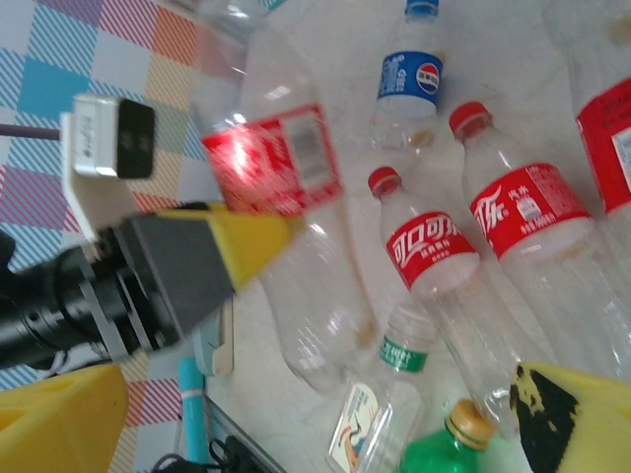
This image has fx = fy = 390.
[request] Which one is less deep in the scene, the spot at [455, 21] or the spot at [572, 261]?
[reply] the spot at [572, 261]
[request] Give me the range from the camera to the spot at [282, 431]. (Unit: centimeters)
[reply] 50.1 cm
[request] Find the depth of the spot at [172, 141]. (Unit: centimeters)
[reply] 73.6 cm
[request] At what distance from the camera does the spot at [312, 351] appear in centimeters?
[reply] 22.5 cm
